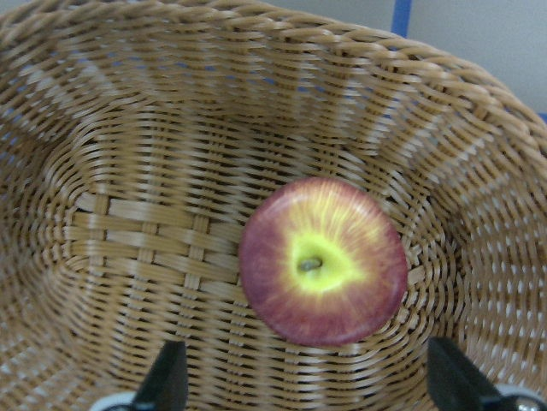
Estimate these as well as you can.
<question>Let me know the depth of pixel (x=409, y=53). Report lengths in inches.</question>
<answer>Approx. 7.0 in</answer>
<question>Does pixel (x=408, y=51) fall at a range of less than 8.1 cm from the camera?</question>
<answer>No</answer>
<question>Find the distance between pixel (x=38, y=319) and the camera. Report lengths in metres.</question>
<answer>Approx. 0.240 m</answer>
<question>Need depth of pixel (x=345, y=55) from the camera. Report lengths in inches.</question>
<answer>Approx. 7.4 in</answer>
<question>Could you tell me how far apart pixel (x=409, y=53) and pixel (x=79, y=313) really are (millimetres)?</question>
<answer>Approx. 229 mm</answer>
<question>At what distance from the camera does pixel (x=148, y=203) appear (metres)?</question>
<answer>Approx. 0.234 m</answer>
